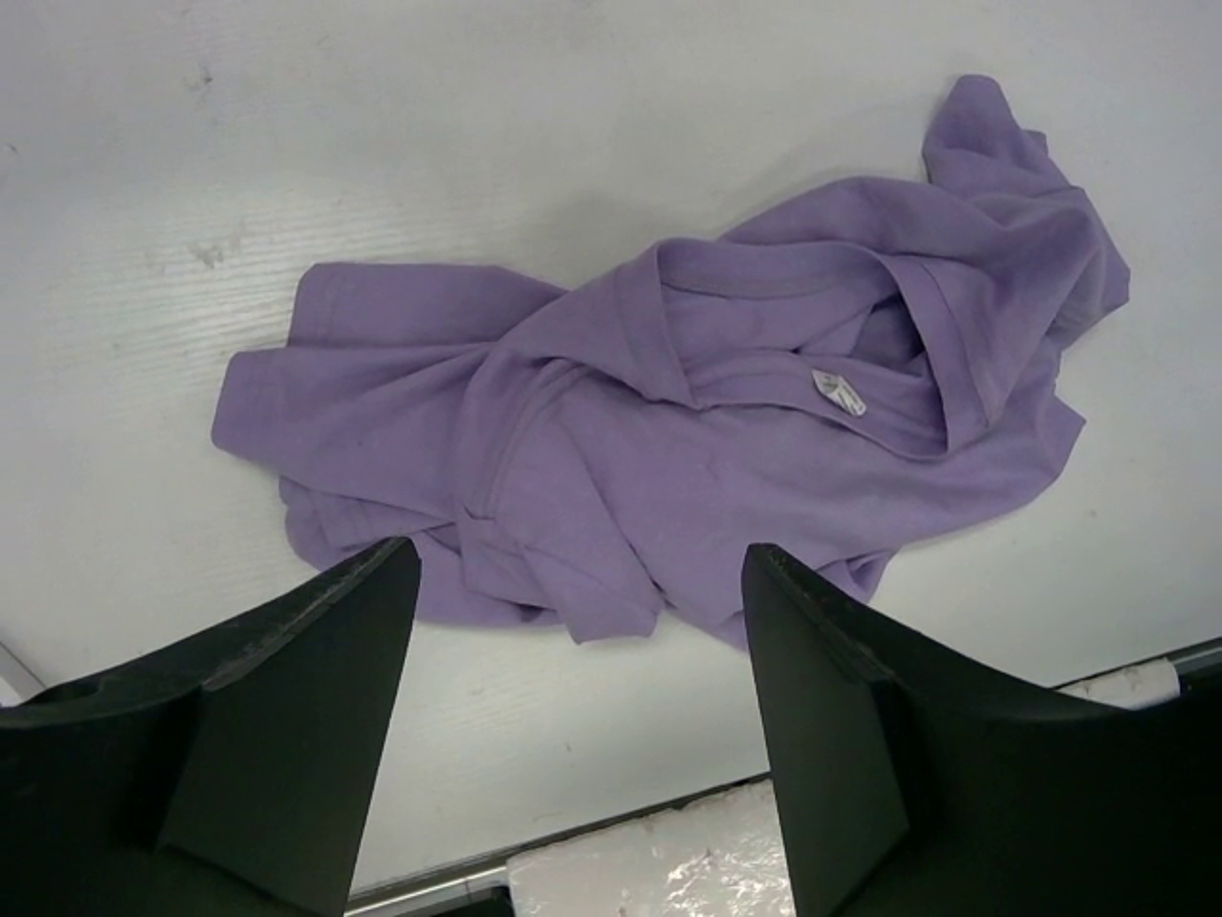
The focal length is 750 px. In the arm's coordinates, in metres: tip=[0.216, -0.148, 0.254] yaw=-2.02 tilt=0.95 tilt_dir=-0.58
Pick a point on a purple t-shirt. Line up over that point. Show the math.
Purple t-shirt: pixel (726, 421)
Where the gripper would land: (520, 532)
Error right in the picture: about 0.094 m
Error up in the picture: about 0.050 m
Picture right, in the arm's axes = (cos(yaw), sin(yaw)) = (cos(-2.02), sin(-2.02)) = (-0.434, -0.901)
Picture up, in the arm's axes = (-sin(yaw), cos(yaw)) = (0.901, -0.434)
Move = error right * picture right + error up * picture up = 0.094 * (-0.434, -0.901) + 0.050 * (0.901, -0.434) = (0.004, -0.106) m
Target = tip + move = (0.216, -0.148) + (0.004, -0.106) = (0.220, -0.254) m
Length of the move = sqrt(0.004^2 + (-0.106)^2) = 0.106 m
Lined up before the move (within 0.02 m)? 0.106 >= 0.02, so no
